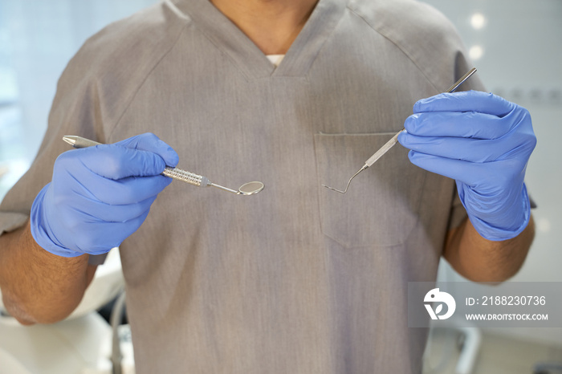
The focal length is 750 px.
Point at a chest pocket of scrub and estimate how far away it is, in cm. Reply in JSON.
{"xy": [368, 192], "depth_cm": 80.7}
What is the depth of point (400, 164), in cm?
82.2
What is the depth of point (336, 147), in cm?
79.5
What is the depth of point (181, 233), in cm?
80.1
